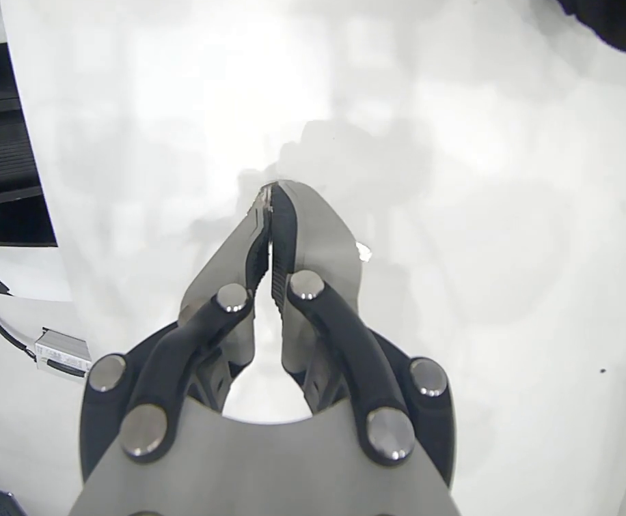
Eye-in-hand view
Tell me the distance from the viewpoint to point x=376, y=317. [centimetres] 18.8 cm
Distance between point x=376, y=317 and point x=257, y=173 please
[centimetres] 10.1 cm
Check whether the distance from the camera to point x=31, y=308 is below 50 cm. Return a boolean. False
